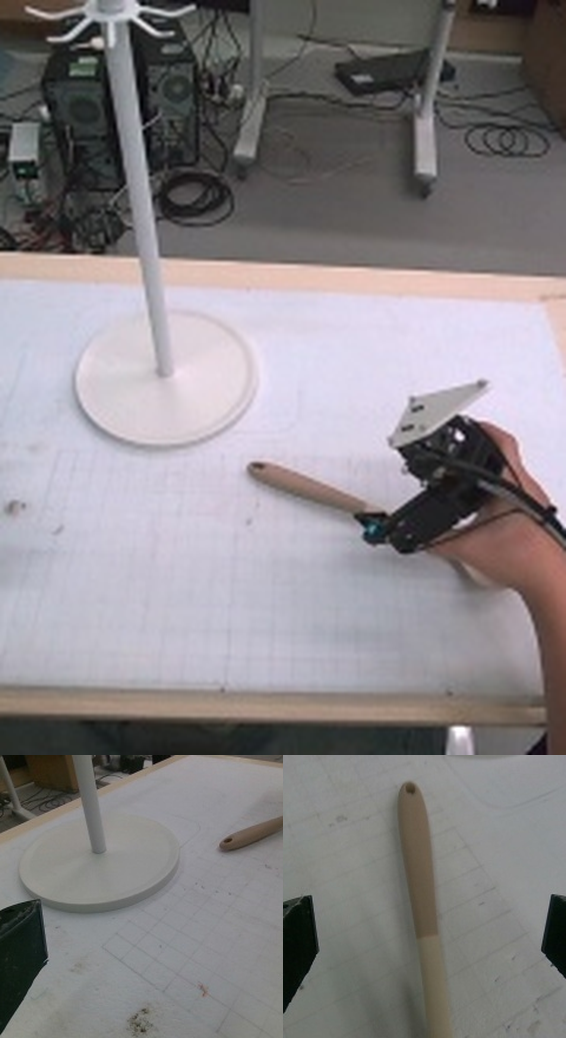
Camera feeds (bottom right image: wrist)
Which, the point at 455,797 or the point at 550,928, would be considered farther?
the point at 455,797

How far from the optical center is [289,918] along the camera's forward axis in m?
0.07

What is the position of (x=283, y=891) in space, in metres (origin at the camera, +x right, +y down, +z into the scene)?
(-0.100, -0.004, 0.174)

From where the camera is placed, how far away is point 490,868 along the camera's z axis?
0.20m

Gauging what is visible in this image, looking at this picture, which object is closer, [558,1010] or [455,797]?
[558,1010]

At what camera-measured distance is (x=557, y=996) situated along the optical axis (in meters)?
0.17

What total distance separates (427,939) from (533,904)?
0.09 meters

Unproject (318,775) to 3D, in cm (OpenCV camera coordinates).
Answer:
(-9.0, -10.4, 21.1)

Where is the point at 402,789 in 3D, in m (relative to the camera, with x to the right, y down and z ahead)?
(-0.018, -0.087, 0.208)

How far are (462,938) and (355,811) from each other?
13.1 centimetres

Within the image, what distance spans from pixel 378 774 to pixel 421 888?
11.6 cm

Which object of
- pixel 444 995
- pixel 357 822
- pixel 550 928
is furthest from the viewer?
pixel 357 822

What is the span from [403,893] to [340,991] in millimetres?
78

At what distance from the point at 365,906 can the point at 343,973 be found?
0.156ft

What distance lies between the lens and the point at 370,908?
178 mm

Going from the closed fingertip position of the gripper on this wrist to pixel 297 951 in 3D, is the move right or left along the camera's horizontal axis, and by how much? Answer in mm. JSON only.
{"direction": "left", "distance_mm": 39}

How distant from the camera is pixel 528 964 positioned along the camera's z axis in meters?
0.18

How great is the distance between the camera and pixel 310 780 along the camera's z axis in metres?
0.21

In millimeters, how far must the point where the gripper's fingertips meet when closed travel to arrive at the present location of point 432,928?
60

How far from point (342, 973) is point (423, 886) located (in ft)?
0.26

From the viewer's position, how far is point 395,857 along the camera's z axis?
7.69 inches

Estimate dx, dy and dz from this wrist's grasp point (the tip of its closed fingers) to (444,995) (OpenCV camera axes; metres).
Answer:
(0.013, 0.054, 0.045)

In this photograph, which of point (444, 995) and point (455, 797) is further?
point (455, 797)

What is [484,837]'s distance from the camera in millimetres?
211

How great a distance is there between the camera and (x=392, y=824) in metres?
0.20

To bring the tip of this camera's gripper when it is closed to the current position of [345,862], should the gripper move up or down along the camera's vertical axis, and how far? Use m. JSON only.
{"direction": "up", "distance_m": 0.032}

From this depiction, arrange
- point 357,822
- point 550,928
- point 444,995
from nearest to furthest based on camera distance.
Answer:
point 550,928 → point 444,995 → point 357,822
